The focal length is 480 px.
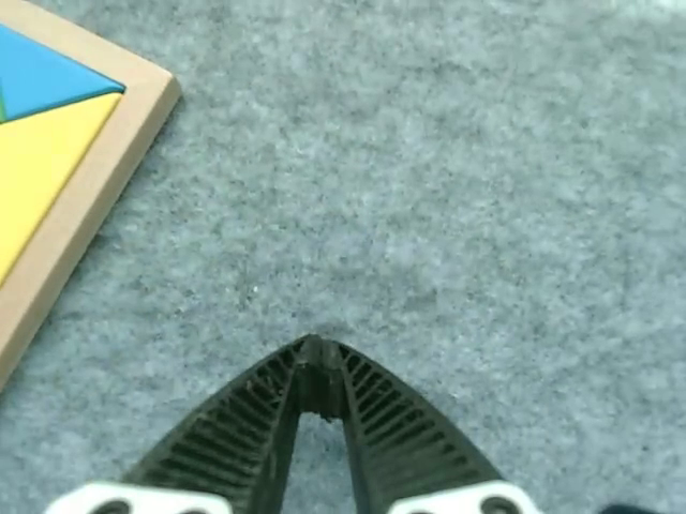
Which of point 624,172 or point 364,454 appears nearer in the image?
point 364,454

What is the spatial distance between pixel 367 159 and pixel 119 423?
0.102 meters

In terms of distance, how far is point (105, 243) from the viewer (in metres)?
0.140

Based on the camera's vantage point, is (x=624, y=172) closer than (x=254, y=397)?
No

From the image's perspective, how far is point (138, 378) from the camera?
135 mm

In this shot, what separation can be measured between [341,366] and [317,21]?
0.347 ft

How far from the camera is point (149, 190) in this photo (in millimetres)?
143

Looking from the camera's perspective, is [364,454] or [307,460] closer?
[364,454]

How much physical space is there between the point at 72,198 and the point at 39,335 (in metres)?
0.040

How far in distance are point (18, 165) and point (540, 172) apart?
0.485 ft

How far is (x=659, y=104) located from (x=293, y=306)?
0.410ft

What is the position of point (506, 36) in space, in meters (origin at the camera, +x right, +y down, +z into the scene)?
(0.046, -0.068, 0.149)

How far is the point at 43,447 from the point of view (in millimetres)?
132

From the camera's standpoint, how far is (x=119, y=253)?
14.0 cm

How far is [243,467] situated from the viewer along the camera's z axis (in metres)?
0.084

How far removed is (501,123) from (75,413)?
0.482ft

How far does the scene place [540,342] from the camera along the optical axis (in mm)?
136

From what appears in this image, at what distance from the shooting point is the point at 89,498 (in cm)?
7.0

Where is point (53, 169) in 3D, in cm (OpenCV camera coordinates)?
(-8.4, -2.4, 13.4)

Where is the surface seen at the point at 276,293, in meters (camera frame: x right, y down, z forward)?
(-0.023, 0.010, 0.138)

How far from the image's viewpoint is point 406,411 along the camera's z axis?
9.7 cm
